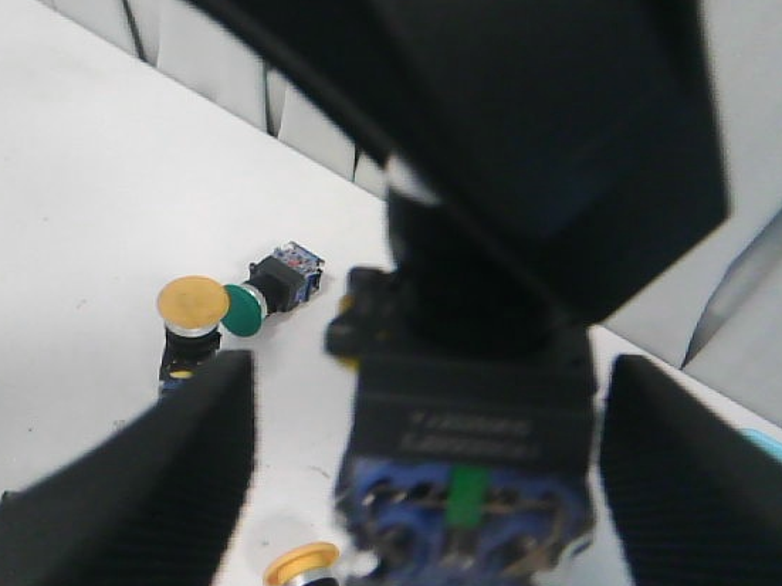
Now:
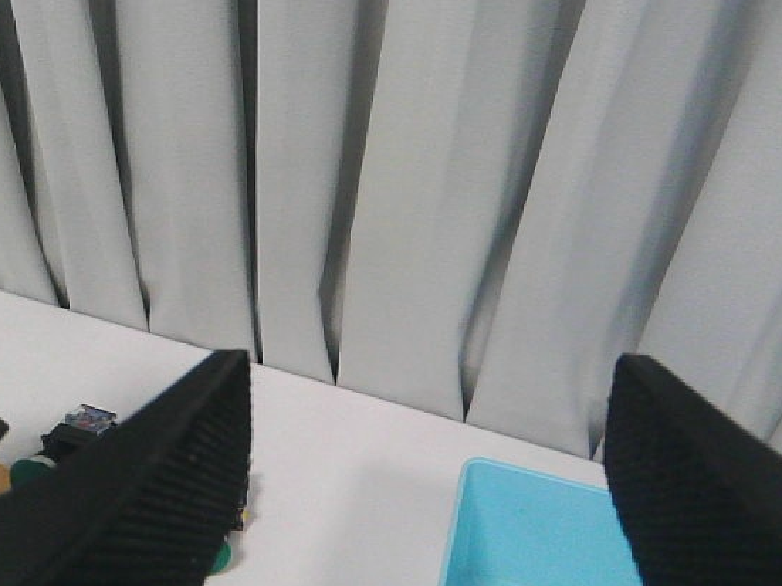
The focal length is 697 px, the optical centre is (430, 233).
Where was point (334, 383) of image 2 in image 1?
hidden
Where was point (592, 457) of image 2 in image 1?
out of view
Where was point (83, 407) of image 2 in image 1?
[291, 245]
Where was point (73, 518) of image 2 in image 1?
on the gripper
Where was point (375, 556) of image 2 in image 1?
hidden
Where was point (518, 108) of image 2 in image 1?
out of view
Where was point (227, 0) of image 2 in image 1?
out of view
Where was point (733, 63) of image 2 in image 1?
out of view
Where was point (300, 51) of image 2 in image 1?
out of view
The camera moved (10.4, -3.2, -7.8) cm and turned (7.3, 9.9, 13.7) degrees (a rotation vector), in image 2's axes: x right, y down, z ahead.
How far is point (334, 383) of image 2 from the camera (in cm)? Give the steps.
In image 1: hidden, so can't triangulate
Depth by eye: about 67.6 cm
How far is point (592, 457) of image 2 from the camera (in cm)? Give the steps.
In image 1: out of view, so can't triangulate
Depth by eye: about 64.1 cm
